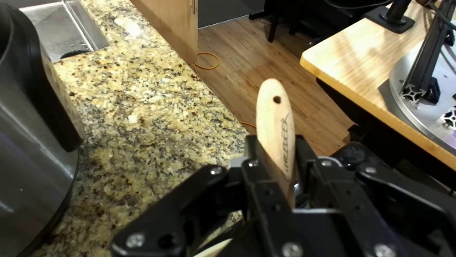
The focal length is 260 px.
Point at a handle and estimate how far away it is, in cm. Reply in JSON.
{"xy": [276, 133], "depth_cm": 14.8}
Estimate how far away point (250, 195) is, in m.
0.098
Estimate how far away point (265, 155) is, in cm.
14.9
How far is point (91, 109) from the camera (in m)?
0.372
